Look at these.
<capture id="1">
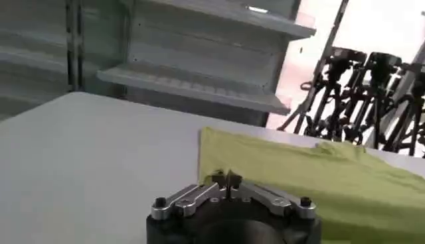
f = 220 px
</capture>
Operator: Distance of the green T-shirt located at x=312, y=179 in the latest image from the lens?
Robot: I'd say 38 cm.
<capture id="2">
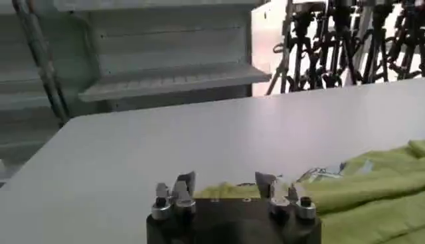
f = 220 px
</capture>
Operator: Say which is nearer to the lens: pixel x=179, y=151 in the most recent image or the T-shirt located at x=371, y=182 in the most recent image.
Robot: Should be the T-shirt located at x=371, y=182 in the most recent image.
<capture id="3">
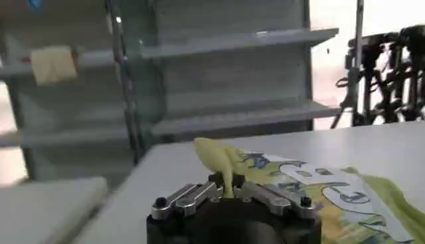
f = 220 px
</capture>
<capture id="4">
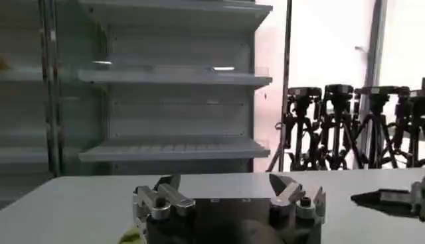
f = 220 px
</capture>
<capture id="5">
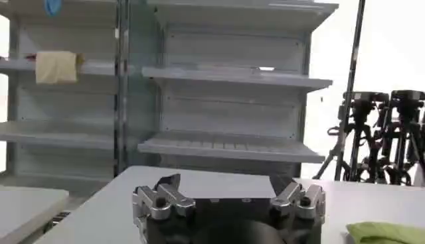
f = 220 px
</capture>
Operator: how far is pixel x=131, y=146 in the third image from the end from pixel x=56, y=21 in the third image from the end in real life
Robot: My estimate is 97 cm.
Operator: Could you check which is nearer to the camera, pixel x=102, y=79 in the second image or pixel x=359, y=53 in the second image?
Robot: Pixel x=102, y=79 in the second image is closest.
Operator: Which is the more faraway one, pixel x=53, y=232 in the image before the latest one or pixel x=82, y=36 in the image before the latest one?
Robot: The farther one is pixel x=82, y=36 in the image before the latest one.
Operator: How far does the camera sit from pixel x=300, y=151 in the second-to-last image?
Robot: Close to 124 cm.
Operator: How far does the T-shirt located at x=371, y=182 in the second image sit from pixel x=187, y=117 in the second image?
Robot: That's roughly 36 cm.
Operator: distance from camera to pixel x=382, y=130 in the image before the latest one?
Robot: I'd say 137 cm.
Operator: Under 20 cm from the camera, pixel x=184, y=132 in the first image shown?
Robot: no
